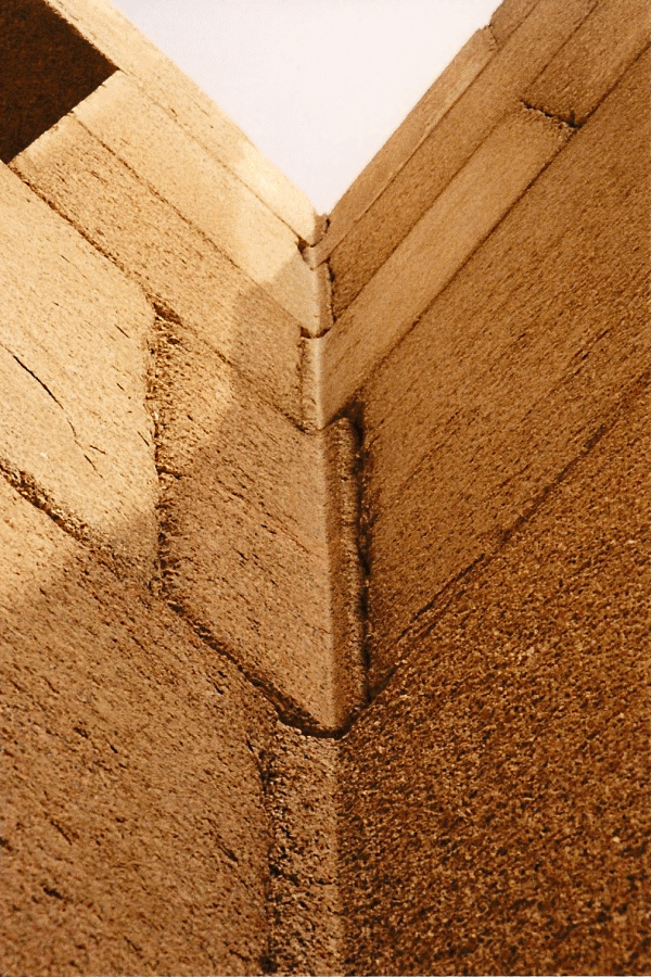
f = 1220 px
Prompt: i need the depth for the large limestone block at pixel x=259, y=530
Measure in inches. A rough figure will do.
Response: 178

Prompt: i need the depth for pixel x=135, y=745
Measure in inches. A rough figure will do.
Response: 144

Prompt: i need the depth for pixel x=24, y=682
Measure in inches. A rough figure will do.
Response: 139

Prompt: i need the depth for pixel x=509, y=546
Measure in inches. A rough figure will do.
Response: 156

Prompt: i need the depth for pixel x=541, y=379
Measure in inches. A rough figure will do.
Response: 168

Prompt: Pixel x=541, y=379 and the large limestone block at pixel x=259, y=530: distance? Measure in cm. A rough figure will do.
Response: 116

